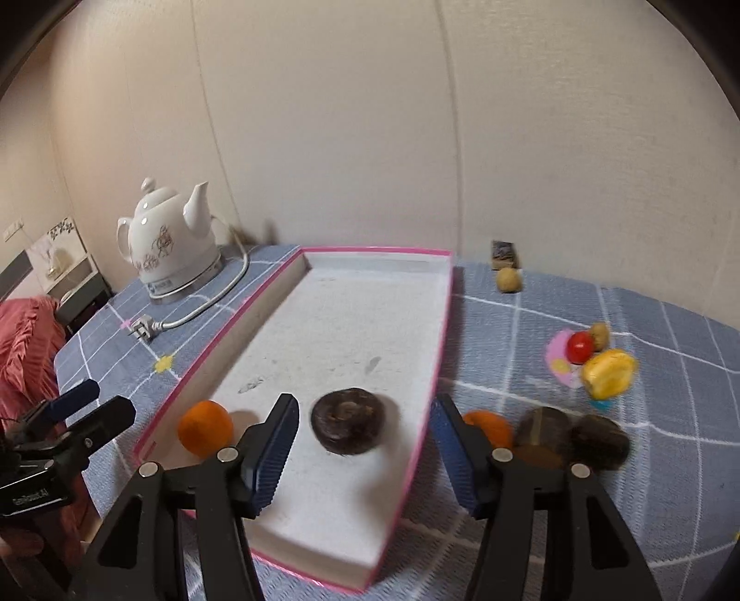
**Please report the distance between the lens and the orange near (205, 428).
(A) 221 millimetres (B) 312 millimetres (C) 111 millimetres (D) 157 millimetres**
D

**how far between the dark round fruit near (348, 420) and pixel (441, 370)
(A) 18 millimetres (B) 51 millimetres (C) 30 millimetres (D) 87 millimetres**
D

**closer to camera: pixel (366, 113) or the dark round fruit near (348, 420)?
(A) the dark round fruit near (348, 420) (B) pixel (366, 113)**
A

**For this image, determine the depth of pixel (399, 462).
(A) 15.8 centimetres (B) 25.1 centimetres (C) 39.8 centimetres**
A

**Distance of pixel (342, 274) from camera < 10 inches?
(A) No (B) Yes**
A

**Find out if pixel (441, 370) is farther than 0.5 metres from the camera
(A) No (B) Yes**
A

